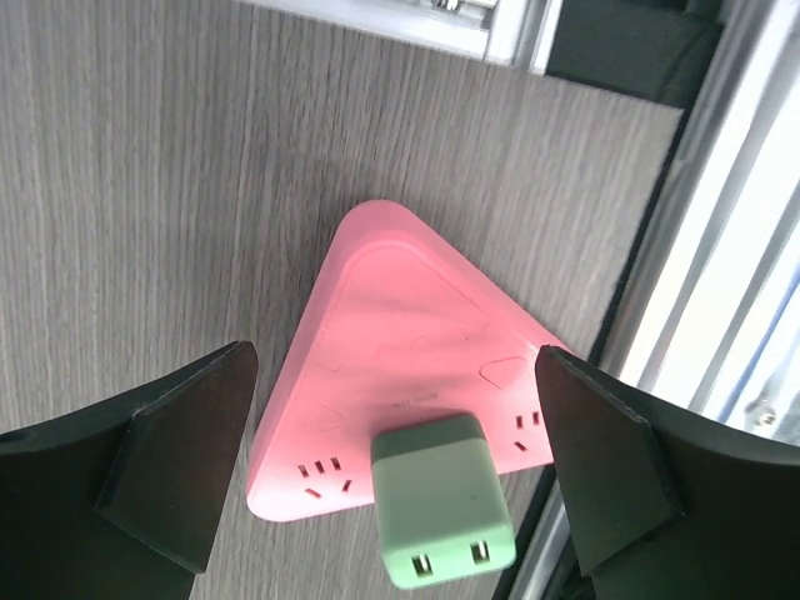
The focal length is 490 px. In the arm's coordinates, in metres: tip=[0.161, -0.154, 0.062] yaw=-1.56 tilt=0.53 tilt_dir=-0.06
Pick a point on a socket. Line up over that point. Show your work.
Socket: pixel (409, 340)
Going straight down, the gripper lands at: (392, 352)
Error right in the picture: about 0.005 m
Error up in the picture: about 0.005 m
Picture right, in the arm's axes = (cos(yaw), sin(yaw)) = (cos(-1.56), sin(-1.56)) = (0.011, -1.000)
Picture up, in the arm's axes = (-sin(yaw), cos(yaw)) = (1.000, 0.011)
Move = error right * picture right + error up * picture up = 0.005 * (0.011, -1.000) + 0.005 * (1.000, 0.011) = (0.005, -0.005) m
New position = tip + move = (0.161, -0.154) + (0.005, -0.005) = (0.166, -0.159) m
Distance to move = sqrt(0.005^2 + (-0.005)^2) = 0.007 m
Lined up already (within 0.02 m)? 0.007 < 0.02, so yes
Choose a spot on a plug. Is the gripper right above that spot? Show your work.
Plug: pixel (445, 528)
Going straight down, the gripper lands at: (392, 352)
Error right in the picture: about 0.016 m
Error up in the picture: about -0.045 m
Picture right, in the arm's axes = (cos(yaw), sin(yaw)) = (cos(-1.56), sin(-1.56)) = (0.011, -1.000)
Picture up, in the arm's axes = (-sin(yaw), cos(yaw)) = (1.000, 0.011)
Move = error right * picture right + error up * picture up = 0.016 * (0.011, -1.000) + (-0.045) * (1.000, 0.011) = (-0.045, -0.016) m
New position = tip + move = (0.161, -0.154) + (-0.045, -0.016) = (0.116, -0.170) m
Distance to move = sqrt((-0.045)^2 + (-0.016)^2) = 0.048 m
Lined up (within 0.02 m)? 0.048 >= 0.02, so no
